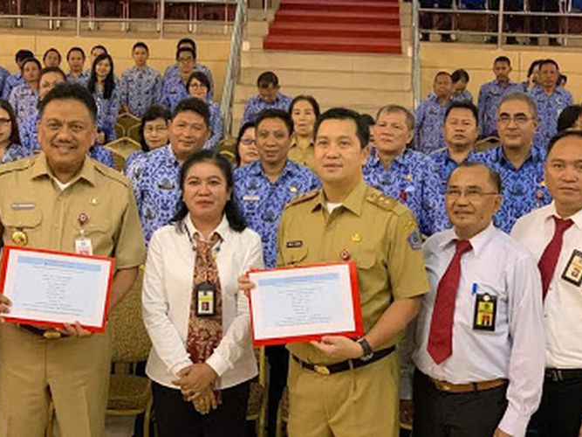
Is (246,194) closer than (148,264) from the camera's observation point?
No

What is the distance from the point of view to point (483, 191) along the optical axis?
3.16m

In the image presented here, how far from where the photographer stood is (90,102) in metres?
3.21

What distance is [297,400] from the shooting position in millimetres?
3120

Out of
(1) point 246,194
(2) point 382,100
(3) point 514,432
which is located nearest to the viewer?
(3) point 514,432

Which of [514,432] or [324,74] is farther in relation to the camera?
[324,74]

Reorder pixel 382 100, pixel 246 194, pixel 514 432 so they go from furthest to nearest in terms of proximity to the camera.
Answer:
1. pixel 382 100
2. pixel 246 194
3. pixel 514 432

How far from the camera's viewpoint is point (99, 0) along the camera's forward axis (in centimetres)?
1299

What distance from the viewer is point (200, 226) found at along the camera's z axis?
333 cm

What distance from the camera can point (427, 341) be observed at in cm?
318

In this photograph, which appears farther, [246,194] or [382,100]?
[382,100]

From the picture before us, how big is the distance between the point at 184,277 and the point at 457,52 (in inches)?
378

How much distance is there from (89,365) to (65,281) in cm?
34

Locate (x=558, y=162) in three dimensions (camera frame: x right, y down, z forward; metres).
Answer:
(0.97, -0.21, 3.30)

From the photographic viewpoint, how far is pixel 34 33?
41.1 feet

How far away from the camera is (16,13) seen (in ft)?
42.3

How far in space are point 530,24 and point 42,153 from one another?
10.6 metres

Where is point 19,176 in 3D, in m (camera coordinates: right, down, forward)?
(-0.96, -0.15, 3.17)

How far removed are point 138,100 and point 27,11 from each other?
3585 millimetres

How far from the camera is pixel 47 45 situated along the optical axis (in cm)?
1239

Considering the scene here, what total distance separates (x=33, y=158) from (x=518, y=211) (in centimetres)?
250

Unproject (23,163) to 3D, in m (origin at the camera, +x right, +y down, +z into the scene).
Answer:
(-0.96, -0.20, 3.22)

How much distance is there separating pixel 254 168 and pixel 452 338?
1.93 meters
